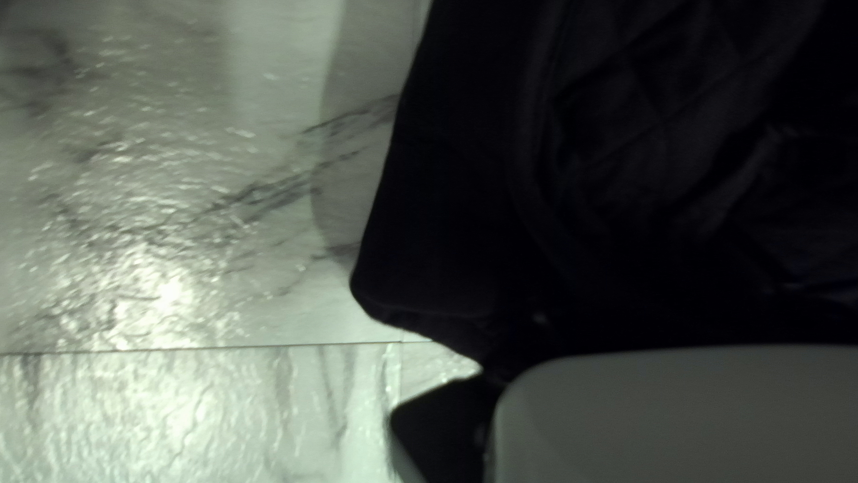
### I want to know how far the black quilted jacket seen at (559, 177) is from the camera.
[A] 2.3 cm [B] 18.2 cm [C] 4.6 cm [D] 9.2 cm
B

